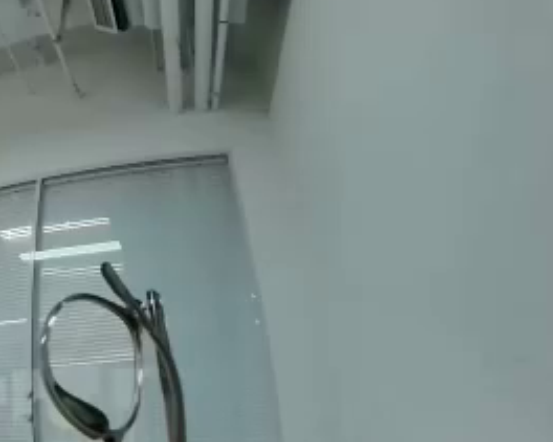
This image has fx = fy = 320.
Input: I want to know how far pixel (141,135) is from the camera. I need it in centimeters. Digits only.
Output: 173.3
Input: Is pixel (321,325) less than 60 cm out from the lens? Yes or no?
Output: No.
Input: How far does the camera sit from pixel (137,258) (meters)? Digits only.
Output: 1.383
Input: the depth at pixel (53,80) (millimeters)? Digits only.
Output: 1851
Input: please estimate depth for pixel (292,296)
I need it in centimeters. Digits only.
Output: 143.9
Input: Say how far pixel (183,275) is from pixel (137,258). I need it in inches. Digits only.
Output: 9.4
